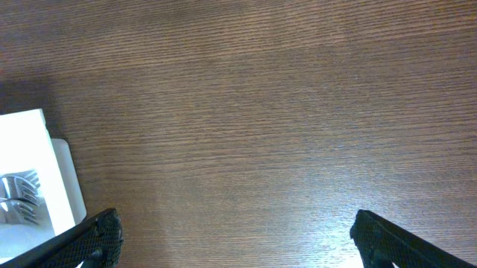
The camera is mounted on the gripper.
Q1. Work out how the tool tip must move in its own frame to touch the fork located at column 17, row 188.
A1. Left by 211 mm; down by 73 mm; forward by 114 mm.

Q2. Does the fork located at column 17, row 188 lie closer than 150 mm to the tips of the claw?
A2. No.

